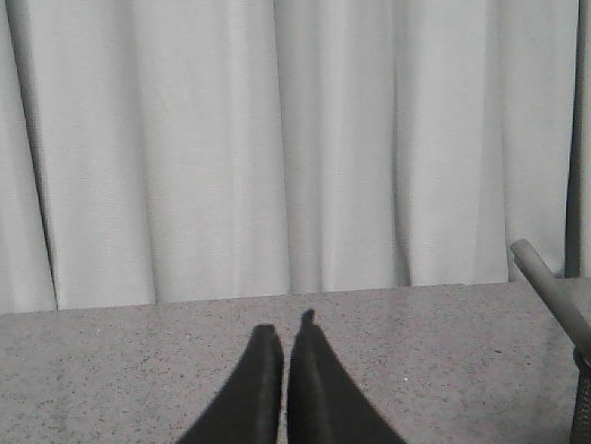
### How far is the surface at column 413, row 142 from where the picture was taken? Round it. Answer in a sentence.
The surface at column 413, row 142 is at a depth of 67 centimeters.

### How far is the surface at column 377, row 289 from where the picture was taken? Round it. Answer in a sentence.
The surface at column 377, row 289 is at a depth of 69 centimeters.

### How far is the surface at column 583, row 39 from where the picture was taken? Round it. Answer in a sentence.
The surface at column 583, row 39 is at a depth of 69 centimeters.

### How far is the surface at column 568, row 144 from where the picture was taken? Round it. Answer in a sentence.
The surface at column 568, row 144 is at a depth of 72 centimeters.

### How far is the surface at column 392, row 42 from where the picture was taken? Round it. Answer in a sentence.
The surface at column 392, row 42 is at a depth of 64 centimeters.

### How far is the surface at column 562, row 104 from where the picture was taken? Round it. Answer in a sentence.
The surface at column 562, row 104 is at a depth of 71 centimeters.

